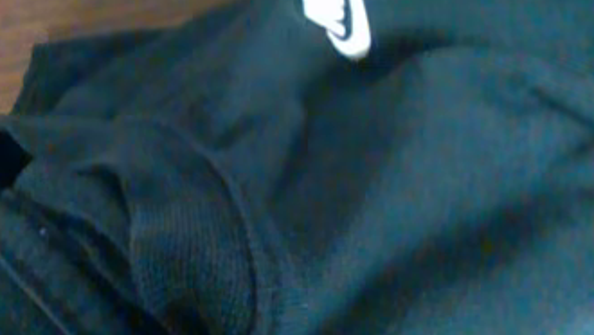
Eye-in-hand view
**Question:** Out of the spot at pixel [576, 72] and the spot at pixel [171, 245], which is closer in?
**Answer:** I'd say the spot at pixel [171, 245].

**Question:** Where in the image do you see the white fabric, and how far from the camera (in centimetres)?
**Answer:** I don't see any white fabric in this image.

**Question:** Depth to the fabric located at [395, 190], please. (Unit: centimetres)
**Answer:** I'd say 18.6 centimeters.

